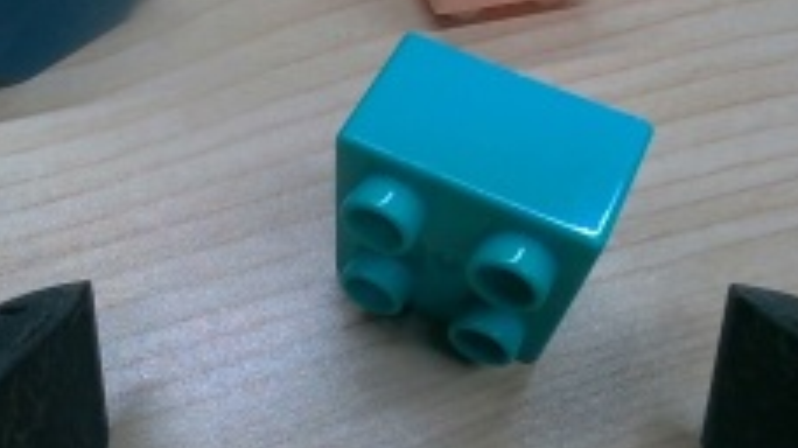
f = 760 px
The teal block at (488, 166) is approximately 3.1 cm in width.
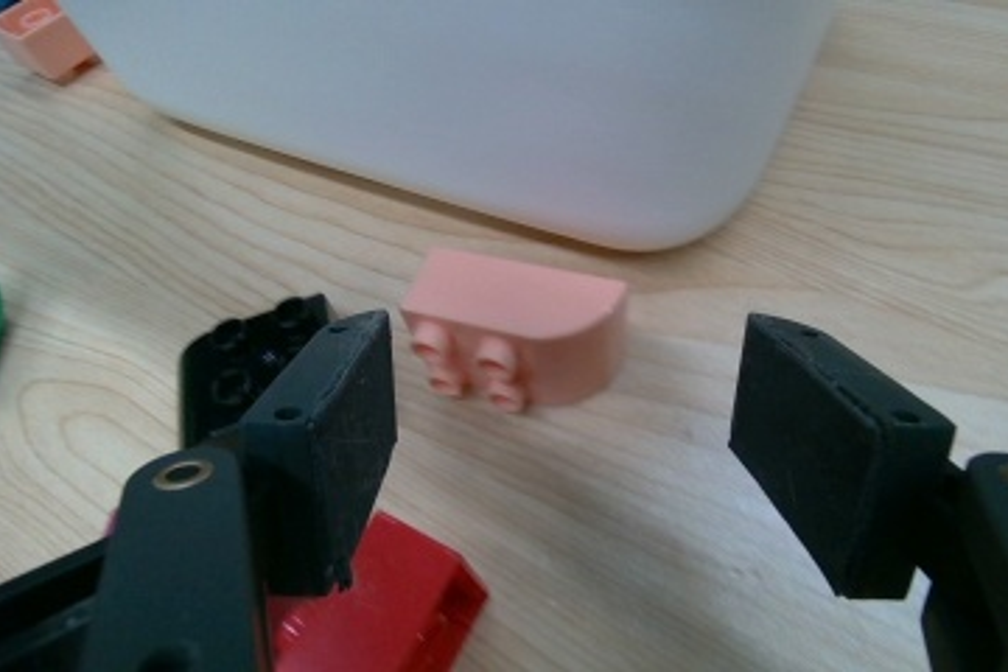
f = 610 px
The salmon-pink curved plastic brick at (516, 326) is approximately 3.5 cm in width.
